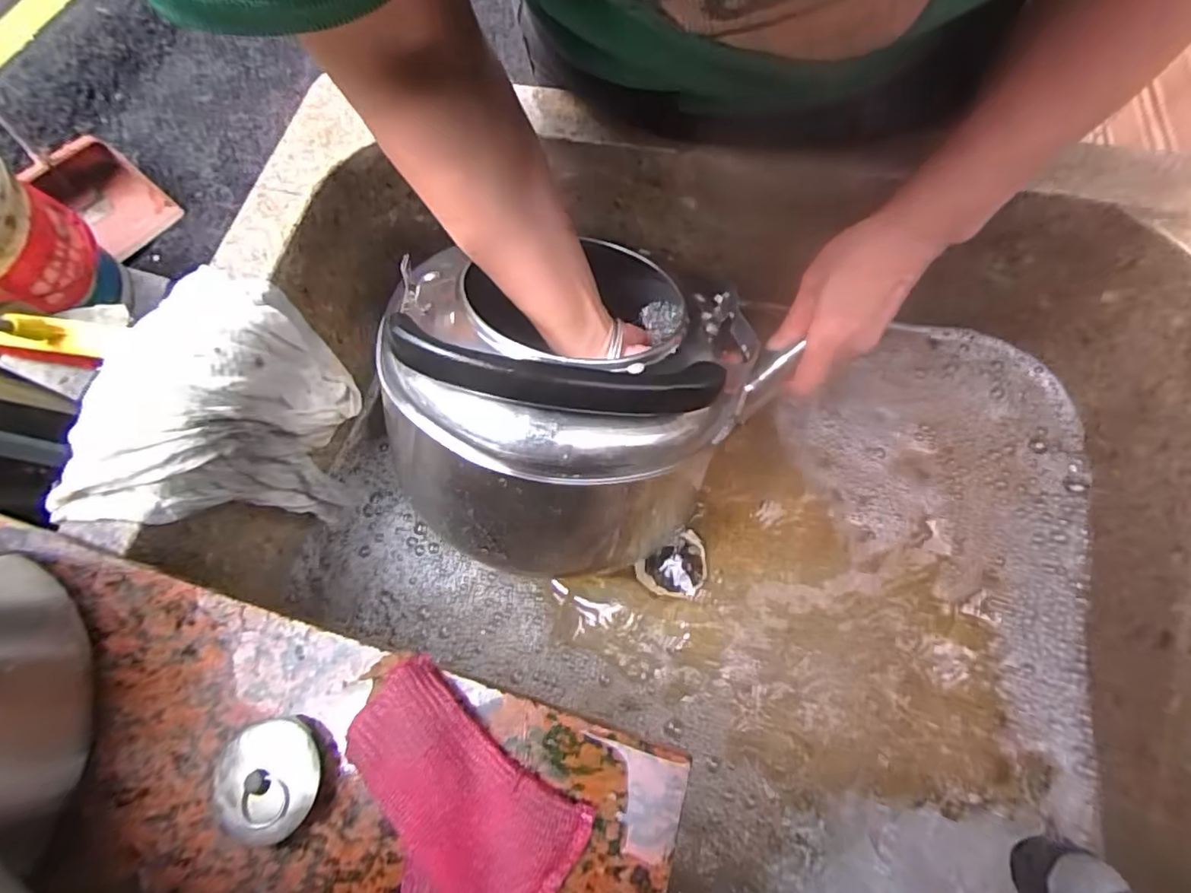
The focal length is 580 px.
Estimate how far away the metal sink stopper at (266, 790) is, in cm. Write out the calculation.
Opposite edges: (268, 720), (268, 846)
True size ≈ 5.3 cm
Apparent size = 846 − 720 = 126 px
Distance = focal length × true size / apparent size = 580 × 5.3 / 126 = 24.4 cm
